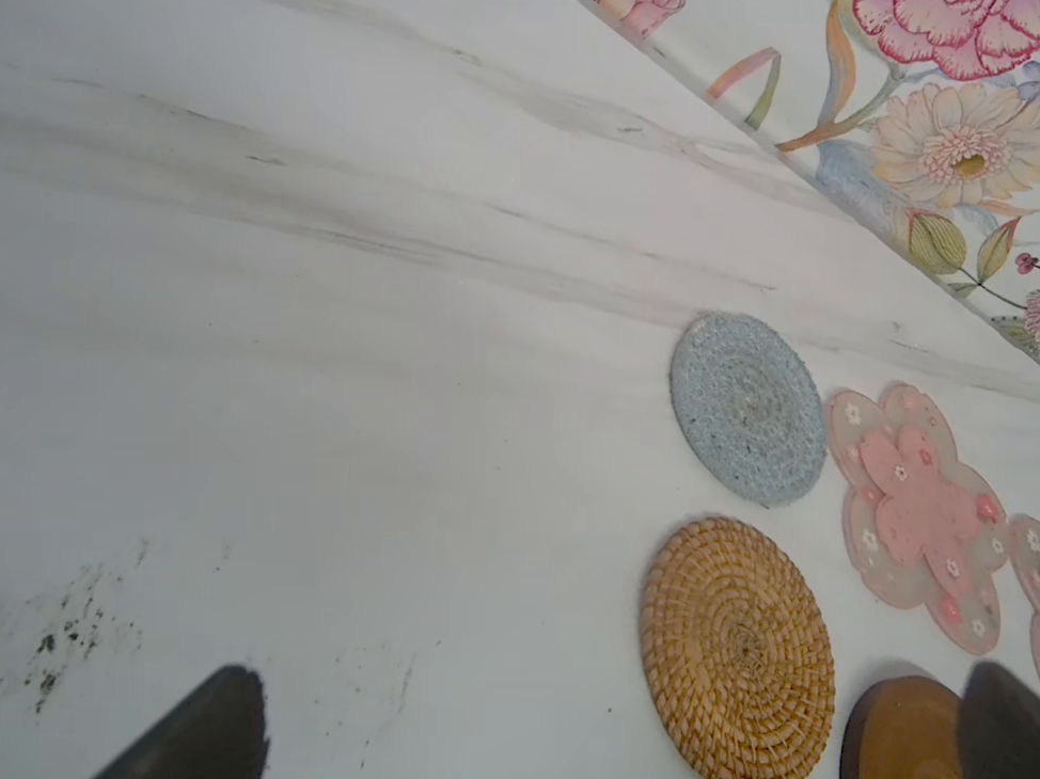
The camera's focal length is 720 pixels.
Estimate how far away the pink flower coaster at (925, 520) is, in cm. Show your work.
Physical size: about 14.5 cm
Opposite edges: (901, 385), (943, 632)
Size in the image = sqrt((943 - 901)^2 + (632 - 385)^2) = 251 px
Distance = focal length * physical size / size in the image = 720 * 14.5 / 251 = 41.6 cm
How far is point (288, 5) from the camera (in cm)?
36.9
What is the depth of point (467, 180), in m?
0.375
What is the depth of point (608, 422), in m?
0.349
